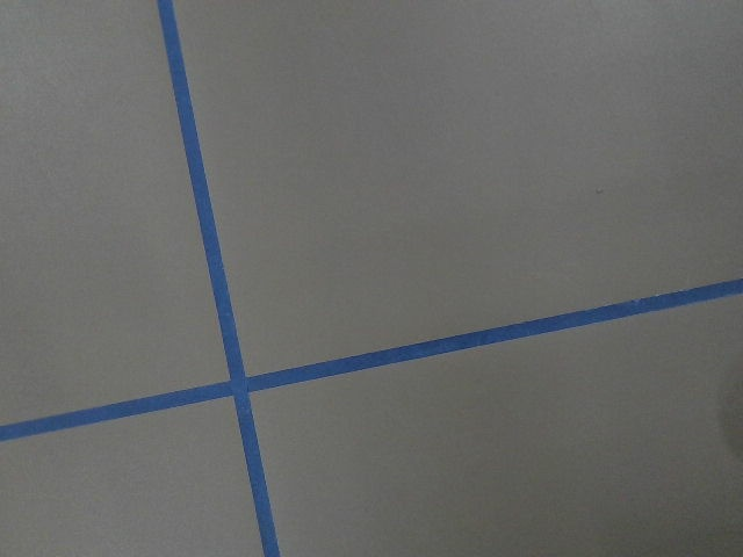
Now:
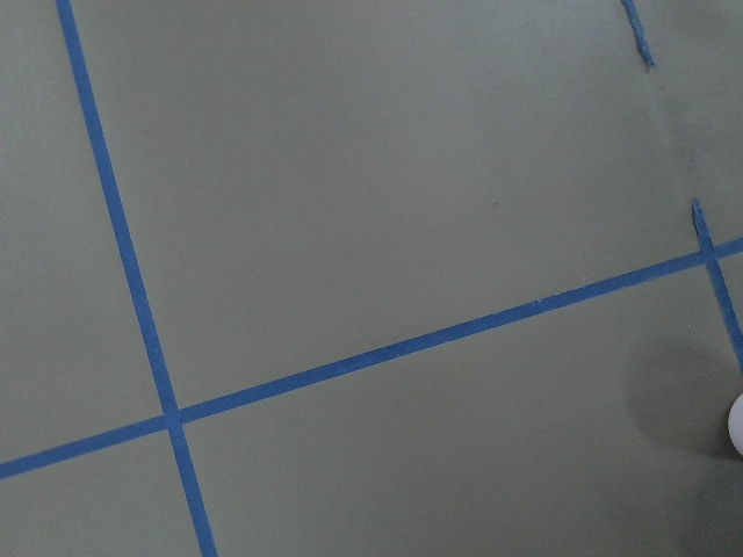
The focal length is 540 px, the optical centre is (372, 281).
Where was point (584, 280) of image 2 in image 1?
[689, 283]
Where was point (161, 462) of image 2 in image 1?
[225, 429]
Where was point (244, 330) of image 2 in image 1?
[320, 301]
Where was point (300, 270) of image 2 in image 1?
[383, 244]
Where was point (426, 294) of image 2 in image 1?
[516, 282]
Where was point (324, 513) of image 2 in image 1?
[386, 499]
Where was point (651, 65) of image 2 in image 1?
out of view
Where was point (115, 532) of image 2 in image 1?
[173, 494]
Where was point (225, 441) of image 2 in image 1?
[291, 414]
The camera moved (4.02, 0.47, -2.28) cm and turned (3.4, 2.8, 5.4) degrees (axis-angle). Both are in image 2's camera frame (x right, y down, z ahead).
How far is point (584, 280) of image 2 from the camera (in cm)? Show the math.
In image 1: (689, 283)
Lens distortion: small
Without the rotation = (689, 283) rotated by (-3.4, -2.8, -5.4) degrees = (655, 287)
Disparity in x = 655 − 584 = 71 px
Pixels from centre = 655 − 372 = 283 px
Depth = (focal length × move right − pixels from centre × move ahead) ÷ disparity = (540 × 4.02 − 283 × (-2.28)) ÷ 71 = (2170.8 − (-645.24)) ÷ 71 = 2816.04 ÷ 71 = 39.7 cm
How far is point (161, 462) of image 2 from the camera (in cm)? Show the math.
In image 1: (225, 429)
Lens distortion: small
Without the rotation = (225, 429) rotated by (-3.4, -2.8, -5.4) degrees = (210, 481)
Disparity in x = 210 − 161 = 49 px
Pixels from centre = 210 − 372 = -162 px
Depth = (focal length × move right − pixels from centre × move ahead) ÷ disparity = (540 × 4.02 − (-162) × (-2.28)) ÷ 49 = (2170.8 − 369.36) ÷ 49 = 1801.44 ÷ 49 = 36.8 cm
